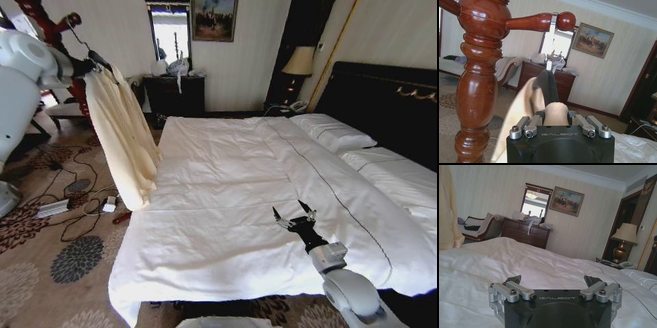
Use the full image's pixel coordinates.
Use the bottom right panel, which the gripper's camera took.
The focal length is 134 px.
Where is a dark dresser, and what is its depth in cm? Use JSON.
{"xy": [525, 234], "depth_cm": 327.9}
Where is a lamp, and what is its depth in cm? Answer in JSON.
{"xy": [624, 241], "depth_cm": 228.1}
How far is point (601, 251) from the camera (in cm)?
368.5
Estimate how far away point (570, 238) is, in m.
3.71
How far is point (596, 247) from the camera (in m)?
3.68
